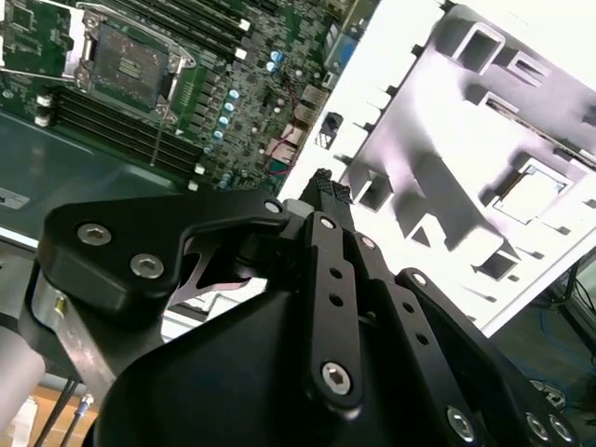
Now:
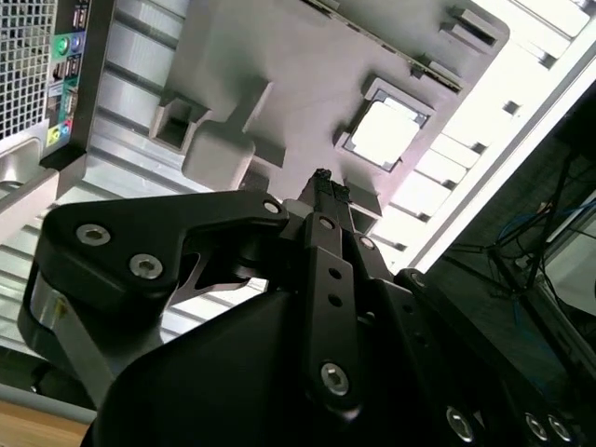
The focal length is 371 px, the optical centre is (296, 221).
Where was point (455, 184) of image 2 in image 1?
[569, 231]
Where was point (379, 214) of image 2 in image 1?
[518, 258]
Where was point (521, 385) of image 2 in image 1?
on the gripper
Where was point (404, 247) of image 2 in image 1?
[517, 278]
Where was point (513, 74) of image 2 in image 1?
out of view
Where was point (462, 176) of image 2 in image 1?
[577, 224]
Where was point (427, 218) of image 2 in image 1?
[542, 256]
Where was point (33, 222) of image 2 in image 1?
hidden
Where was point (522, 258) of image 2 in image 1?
hidden
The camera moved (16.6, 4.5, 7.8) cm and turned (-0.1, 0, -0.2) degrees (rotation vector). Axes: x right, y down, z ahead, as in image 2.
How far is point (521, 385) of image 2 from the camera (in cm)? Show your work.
Same point in image 1: it moves with the camera, so can't triangulate
Estimated depth ≈ 8.7 cm
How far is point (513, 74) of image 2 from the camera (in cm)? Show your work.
Same point in image 1: out of view, so can't triangulate
Estimated depth ≈ 28.6 cm
